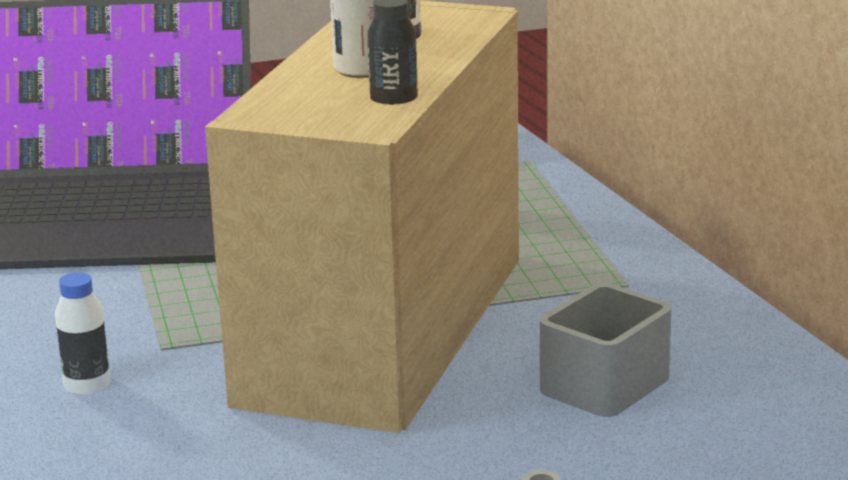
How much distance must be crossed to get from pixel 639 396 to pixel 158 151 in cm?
75.2

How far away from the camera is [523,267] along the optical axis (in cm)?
202.3

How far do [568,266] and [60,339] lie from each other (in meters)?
0.548

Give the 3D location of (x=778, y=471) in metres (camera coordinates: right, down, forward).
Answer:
(0.304, 0.199, 1.647)

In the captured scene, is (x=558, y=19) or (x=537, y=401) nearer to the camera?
(x=537, y=401)

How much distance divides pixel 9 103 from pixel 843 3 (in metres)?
0.965

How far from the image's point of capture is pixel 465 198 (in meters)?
1.821

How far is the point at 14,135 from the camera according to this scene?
2259 mm

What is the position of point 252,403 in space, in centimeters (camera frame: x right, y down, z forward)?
(-15.7, 15.0, 175.7)

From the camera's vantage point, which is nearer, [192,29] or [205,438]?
[205,438]

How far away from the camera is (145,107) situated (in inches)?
89.09

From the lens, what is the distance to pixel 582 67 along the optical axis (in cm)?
263.5

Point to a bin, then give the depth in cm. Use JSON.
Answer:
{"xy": [601, 363], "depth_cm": 171.7}

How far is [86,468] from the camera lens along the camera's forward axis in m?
1.682

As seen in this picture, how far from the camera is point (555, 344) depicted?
5.728ft

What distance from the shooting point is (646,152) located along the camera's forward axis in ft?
8.244

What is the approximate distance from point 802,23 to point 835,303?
12.53 inches
